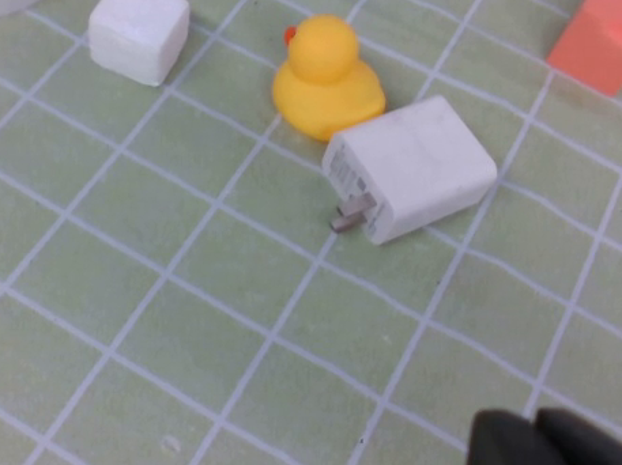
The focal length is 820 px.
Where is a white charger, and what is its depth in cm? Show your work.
Pixel: (411, 167)
Edge pixels: (340, 197), (476, 140)
Size in pixels = √((476 - 340)² + (197 - 140)²) = 147 px
Real size ≈ 6.2 cm
Distance from the camera = focal length × real size / size in pixels = 820 × 6.2 / 147 = 34.6 cm
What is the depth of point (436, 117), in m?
0.358
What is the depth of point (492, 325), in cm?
34.4
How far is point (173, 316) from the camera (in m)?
0.331
